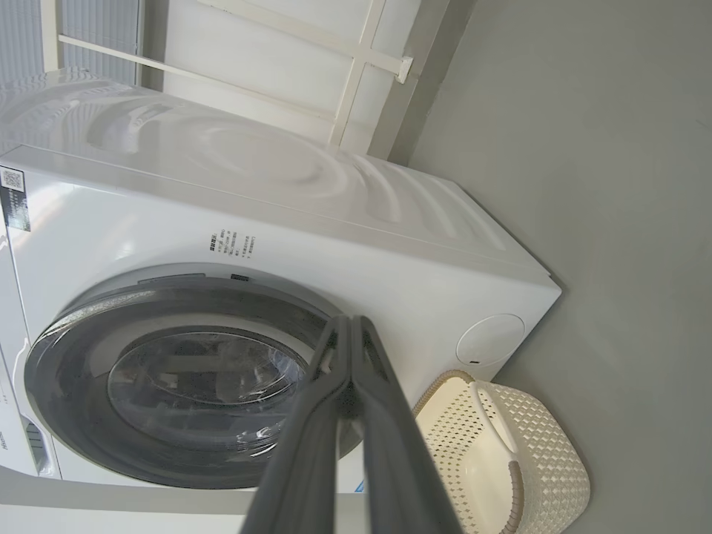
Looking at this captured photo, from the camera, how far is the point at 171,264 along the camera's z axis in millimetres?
378

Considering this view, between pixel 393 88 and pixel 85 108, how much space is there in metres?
0.800

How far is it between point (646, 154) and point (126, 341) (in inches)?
25.50

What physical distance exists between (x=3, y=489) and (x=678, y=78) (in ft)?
7.005

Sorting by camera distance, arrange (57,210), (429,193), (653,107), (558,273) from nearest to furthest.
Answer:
(57,210), (653,107), (558,273), (429,193)

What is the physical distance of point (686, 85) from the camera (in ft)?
1.307

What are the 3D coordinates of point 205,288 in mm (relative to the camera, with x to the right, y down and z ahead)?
(-148, 22, 356)

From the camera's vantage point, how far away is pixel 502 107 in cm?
71.8

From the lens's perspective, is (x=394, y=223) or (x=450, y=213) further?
(x=450, y=213)

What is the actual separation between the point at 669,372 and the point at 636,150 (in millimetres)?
263

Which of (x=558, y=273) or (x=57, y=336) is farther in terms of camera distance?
(x=558, y=273)

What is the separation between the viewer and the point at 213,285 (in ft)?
1.182

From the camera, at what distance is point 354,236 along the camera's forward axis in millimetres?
406

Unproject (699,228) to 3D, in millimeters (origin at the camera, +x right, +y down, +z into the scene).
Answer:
(348, -40, 367)

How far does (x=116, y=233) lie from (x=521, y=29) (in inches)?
31.19

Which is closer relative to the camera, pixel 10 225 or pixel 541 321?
pixel 10 225

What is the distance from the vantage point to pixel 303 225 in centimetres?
39.1

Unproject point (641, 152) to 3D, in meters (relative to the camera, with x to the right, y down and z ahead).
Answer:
(0.344, -0.138, 0.438)

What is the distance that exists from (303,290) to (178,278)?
0.130 metres

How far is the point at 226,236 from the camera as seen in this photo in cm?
37.1

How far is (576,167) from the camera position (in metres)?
0.528

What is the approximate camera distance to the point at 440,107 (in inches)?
37.52

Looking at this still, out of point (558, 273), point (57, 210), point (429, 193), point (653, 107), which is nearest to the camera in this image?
point (57, 210)
